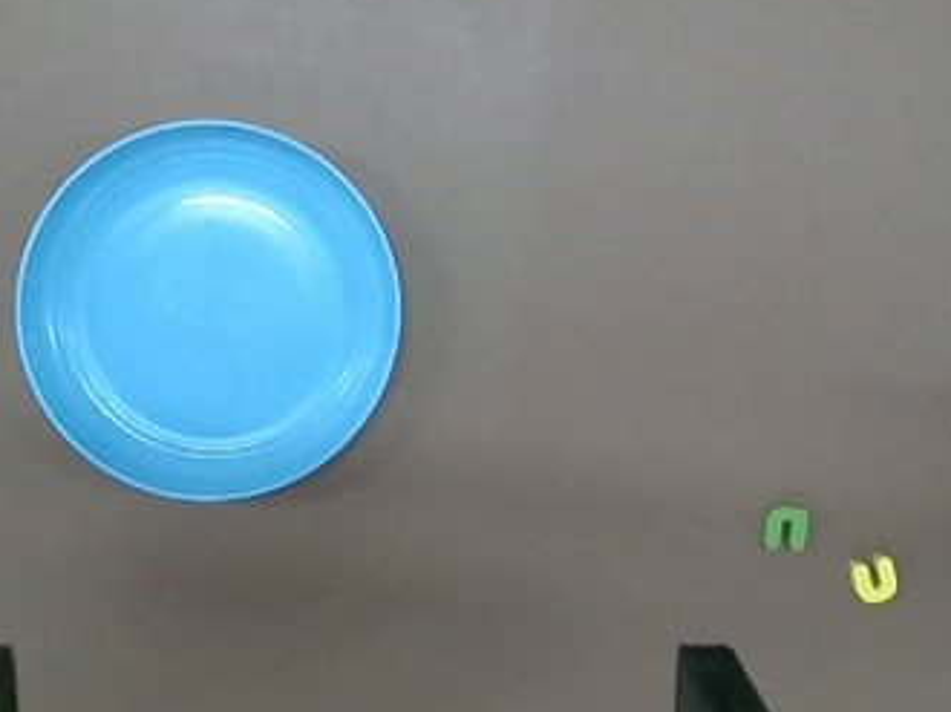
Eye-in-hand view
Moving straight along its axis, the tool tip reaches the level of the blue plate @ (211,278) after 17.1 in.
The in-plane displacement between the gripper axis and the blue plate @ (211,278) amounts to 4.0 in to the left and 0.3 in up.
